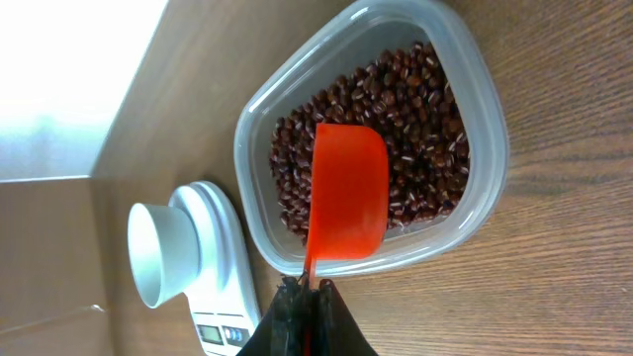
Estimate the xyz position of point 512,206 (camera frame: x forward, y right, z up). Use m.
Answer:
(0.170, 0.106, -0.015)

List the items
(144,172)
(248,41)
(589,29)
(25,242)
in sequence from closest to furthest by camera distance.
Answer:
1. (589,29)
2. (248,41)
3. (144,172)
4. (25,242)

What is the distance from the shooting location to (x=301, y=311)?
0.242 feet

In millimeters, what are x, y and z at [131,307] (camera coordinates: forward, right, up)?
(763, -438, -310)

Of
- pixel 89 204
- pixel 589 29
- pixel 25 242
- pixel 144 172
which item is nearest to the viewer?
pixel 589 29

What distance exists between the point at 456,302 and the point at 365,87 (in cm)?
14.0

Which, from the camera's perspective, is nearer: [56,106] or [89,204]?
[56,106]

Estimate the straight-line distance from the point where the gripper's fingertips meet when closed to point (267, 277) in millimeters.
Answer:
259

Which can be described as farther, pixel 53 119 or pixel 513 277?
pixel 53 119

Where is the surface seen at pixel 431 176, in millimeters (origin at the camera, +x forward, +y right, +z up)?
(161, 59, 1)

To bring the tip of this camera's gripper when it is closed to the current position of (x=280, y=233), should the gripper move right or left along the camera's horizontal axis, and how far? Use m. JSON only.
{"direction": "left", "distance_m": 0.022}

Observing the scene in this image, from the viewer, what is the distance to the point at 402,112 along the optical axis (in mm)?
168

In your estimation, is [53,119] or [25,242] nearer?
[53,119]

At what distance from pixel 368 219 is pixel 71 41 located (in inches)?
24.34

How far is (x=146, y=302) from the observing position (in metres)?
0.368

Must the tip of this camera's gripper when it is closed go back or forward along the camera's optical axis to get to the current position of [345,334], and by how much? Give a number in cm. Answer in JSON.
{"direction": "back", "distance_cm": 3.4}

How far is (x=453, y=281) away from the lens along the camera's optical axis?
19.5 centimetres

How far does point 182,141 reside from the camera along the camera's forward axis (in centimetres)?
47.8

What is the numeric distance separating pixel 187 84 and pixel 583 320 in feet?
1.563

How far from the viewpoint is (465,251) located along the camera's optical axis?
0.189 metres

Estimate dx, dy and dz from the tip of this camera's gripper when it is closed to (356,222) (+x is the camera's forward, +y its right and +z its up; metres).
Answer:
(0.015, 0.015, 0.020)

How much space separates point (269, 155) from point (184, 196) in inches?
7.77

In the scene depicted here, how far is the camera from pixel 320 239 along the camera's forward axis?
109mm

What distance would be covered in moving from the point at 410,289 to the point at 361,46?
0.158 meters

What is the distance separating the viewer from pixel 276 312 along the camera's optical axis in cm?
6.9

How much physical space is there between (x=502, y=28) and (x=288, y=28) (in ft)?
0.605

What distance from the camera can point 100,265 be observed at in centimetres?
98.9
